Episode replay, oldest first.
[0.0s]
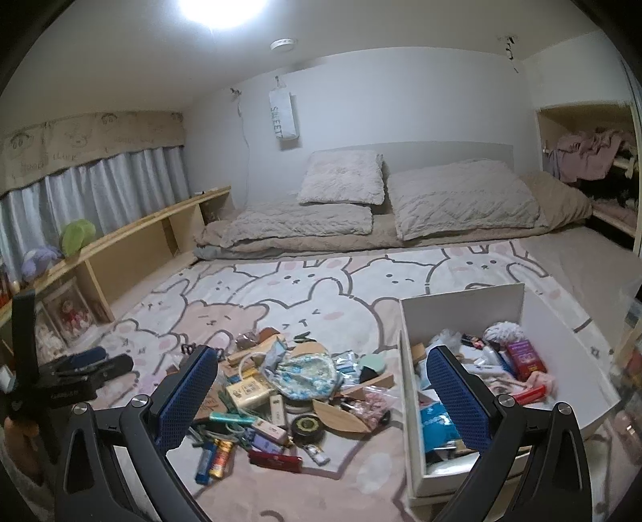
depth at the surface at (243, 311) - 27 in
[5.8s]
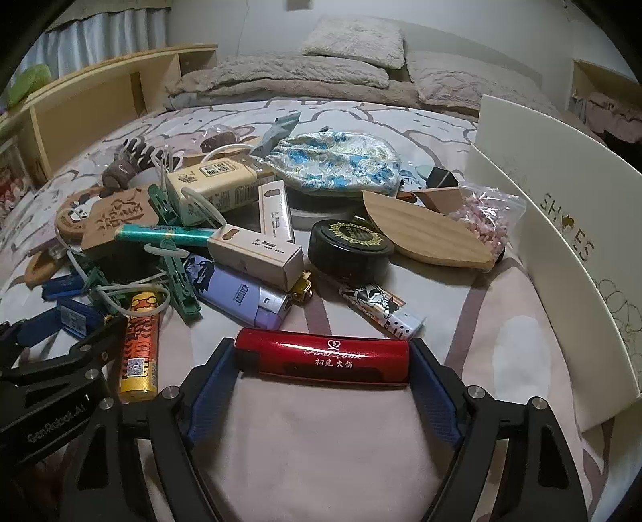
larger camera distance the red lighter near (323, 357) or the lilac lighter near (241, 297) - the lilac lighter
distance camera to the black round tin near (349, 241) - 5 in
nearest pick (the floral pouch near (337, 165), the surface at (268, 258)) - the surface at (268, 258)
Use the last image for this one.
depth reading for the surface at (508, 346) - 4 in
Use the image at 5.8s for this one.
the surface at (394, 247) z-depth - 6 in
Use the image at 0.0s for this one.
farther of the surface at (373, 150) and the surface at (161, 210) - the surface at (373, 150)
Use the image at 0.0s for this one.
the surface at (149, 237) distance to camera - 42 in
